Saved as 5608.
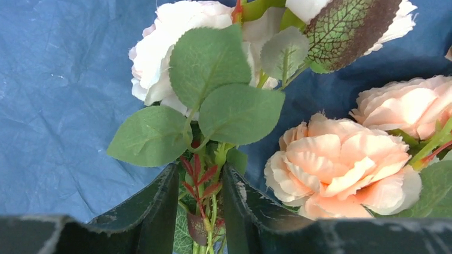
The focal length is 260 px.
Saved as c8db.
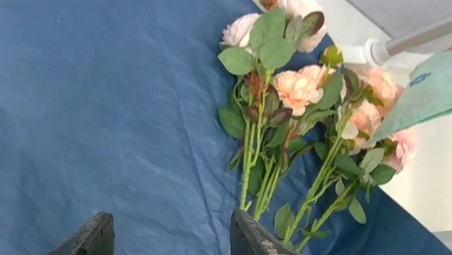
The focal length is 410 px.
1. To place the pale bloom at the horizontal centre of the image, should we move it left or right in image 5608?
Left.
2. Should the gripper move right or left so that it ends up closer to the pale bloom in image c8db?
Right.
